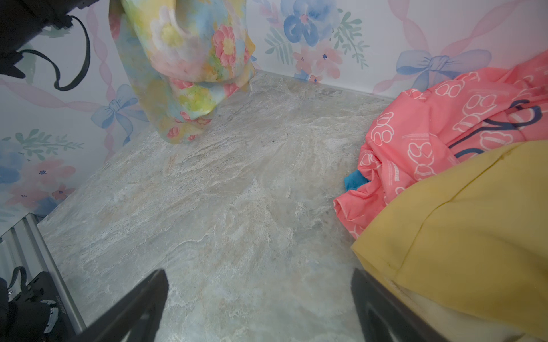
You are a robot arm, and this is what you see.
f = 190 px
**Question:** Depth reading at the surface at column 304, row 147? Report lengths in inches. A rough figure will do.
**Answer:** about 17 inches

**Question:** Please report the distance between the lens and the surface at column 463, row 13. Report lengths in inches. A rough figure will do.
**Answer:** about 13 inches

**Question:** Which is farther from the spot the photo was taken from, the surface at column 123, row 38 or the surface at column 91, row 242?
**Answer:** the surface at column 91, row 242

